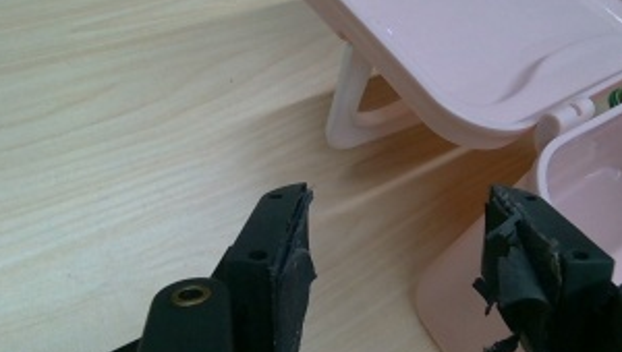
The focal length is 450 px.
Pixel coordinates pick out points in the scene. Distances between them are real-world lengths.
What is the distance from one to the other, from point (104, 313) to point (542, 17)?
265 mm

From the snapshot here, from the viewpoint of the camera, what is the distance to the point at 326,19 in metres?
0.20

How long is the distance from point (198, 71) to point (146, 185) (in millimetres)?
85

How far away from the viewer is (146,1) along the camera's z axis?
0.32 meters

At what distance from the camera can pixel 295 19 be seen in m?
0.33

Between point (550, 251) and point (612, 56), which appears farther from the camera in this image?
point (612, 56)

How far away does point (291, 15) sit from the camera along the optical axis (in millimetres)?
334

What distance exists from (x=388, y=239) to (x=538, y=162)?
135mm

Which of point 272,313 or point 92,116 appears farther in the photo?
point 92,116

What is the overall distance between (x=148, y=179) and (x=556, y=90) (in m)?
0.21

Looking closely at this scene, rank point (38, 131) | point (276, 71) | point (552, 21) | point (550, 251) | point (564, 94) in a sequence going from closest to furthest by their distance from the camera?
point (550, 251) → point (564, 94) → point (552, 21) → point (38, 131) → point (276, 71)

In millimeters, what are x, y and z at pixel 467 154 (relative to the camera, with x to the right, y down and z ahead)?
(106, -15, 296)

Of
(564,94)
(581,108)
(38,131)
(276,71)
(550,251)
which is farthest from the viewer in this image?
(276,71)

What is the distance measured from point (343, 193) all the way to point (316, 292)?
0.06 metres

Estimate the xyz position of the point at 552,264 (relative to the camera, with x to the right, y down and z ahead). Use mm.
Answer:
(42, 15, 74)

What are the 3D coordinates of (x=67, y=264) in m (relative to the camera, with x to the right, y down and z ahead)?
(-0.114, 0.042, 0.224)

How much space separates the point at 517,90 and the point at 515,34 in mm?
54

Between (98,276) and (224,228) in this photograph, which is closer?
(98,276)

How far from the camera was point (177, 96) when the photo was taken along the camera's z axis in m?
0.28

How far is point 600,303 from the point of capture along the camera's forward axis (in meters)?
0.07

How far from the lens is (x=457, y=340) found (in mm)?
202

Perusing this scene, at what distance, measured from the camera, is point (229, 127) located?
0.28 metres

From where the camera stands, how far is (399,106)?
0.26 meters
